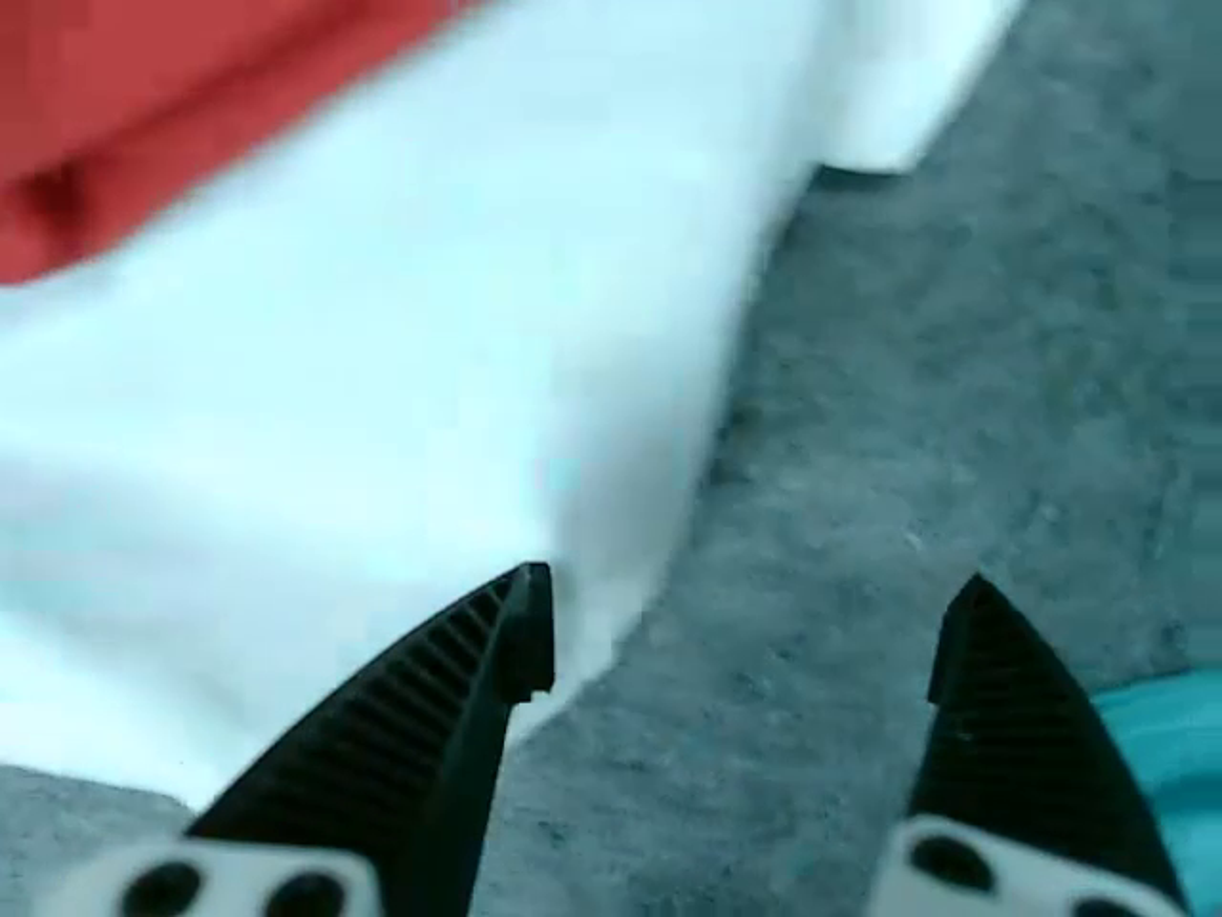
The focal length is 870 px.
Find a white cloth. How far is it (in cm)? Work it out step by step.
Position in the image: (413, 358)
Edges: (343, 95), (642, 609)
Span in the image = √((642 − 343)² + (609 − 95)²) = 595 px
Real span ≈ 11.6 cm
Depth = focal length × real span ÷ span in the image = 870 × 11.6 ÷ 595 = 17.0 cm
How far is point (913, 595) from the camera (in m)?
0.192
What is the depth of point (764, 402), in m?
0.170
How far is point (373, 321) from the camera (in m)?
0.156
